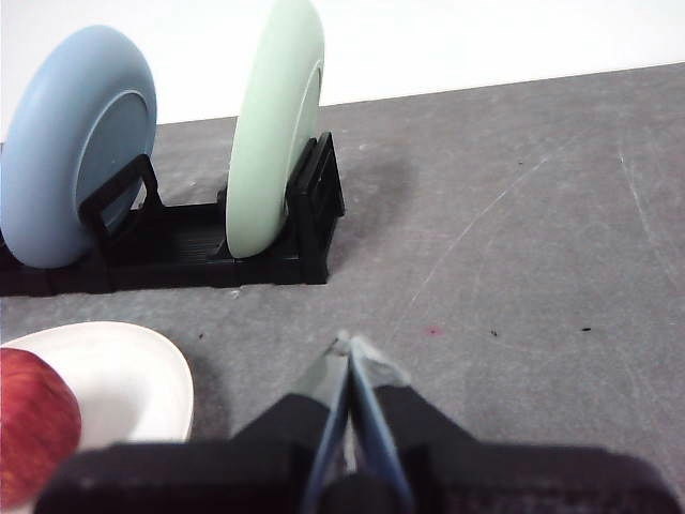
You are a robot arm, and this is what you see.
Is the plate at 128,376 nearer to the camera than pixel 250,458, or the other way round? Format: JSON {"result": "pixel 250,458"}
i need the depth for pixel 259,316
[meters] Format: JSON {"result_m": 0.348}
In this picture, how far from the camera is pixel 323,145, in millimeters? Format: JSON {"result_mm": 391}
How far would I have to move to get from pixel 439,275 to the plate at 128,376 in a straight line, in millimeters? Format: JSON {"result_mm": 218}
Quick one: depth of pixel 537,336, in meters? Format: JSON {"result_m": 0.290}
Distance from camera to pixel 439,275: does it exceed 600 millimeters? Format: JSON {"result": false}
